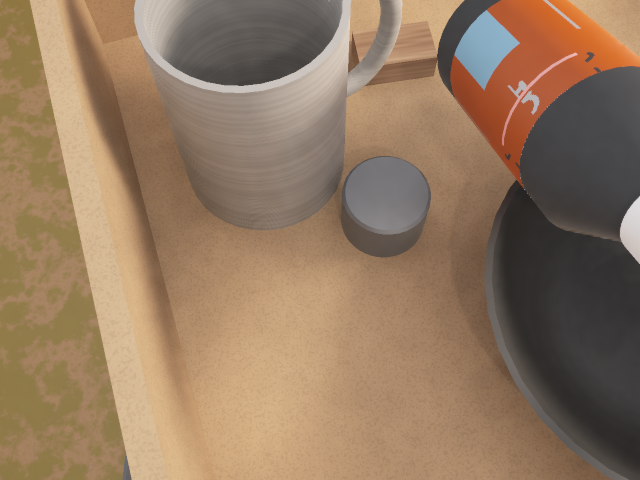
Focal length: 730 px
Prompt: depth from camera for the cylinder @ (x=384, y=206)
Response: 32.7 cm

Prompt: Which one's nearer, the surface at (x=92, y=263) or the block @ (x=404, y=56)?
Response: The surface at (x=92, y=263)

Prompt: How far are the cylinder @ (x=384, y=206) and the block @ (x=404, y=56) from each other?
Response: 9.6 cm

